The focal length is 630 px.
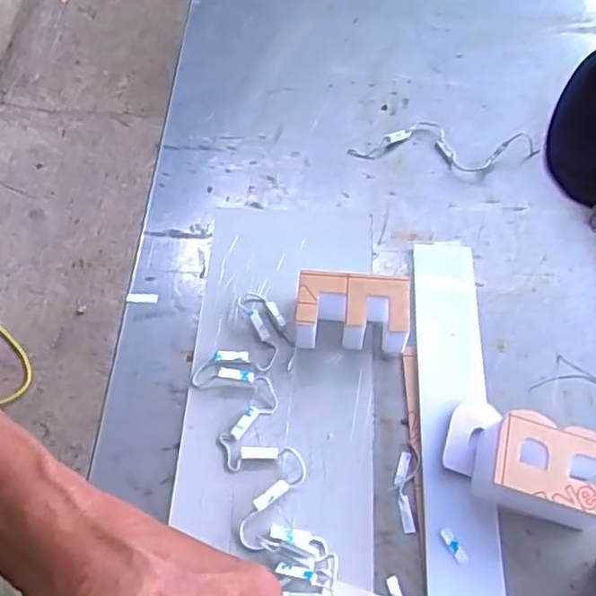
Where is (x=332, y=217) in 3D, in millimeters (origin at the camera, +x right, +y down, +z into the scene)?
(31, -71, 558)

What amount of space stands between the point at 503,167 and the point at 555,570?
35.4 cm

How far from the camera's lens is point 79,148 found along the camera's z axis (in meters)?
1.63

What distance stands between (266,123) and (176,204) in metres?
0.12

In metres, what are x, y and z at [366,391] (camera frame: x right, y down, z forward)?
(0.052, 0.071, 0.476)

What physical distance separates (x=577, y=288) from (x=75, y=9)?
1.83m

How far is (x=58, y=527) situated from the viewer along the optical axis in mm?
239

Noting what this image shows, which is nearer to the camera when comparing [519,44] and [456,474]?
[456,474]

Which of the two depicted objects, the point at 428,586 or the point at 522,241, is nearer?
the point at 428,586

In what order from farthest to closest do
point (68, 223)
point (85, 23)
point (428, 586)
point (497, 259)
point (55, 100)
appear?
point (85, 23)
point (55, 100)
point (68, 223)
point (497, 259)
point (428, 586)

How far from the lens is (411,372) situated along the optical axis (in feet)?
1.59

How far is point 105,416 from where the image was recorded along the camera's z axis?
469mm

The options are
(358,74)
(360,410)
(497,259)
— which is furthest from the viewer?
(358,74)

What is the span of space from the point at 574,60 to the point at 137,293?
513 millimetres

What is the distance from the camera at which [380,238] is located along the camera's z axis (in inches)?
21.57

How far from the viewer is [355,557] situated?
0.42 m

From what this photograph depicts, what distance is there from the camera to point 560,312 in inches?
20.44

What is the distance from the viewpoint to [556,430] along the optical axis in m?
0.42

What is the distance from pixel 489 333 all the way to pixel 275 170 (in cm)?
24.3

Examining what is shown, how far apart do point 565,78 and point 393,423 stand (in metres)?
0.43

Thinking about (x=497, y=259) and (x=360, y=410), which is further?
(x=497, y=259)

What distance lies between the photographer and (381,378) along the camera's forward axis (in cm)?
48.3

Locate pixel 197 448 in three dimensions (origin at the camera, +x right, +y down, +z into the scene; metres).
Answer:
(-0.073, 0.108, 0.455)
